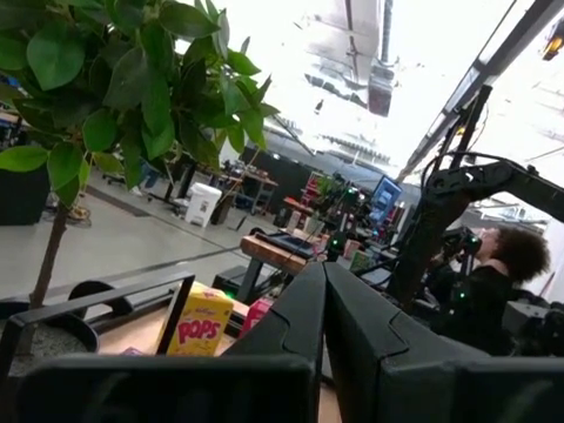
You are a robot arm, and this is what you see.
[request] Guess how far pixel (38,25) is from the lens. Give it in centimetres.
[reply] 21.7 cm
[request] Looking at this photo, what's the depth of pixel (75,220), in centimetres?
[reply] 388.5 cm
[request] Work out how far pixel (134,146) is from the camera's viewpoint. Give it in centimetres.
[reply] 24.9 cm
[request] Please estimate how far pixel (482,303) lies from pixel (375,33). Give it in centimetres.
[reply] 331.2 cm
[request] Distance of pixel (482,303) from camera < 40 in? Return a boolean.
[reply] False
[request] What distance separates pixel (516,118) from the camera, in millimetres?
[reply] 3790 mm
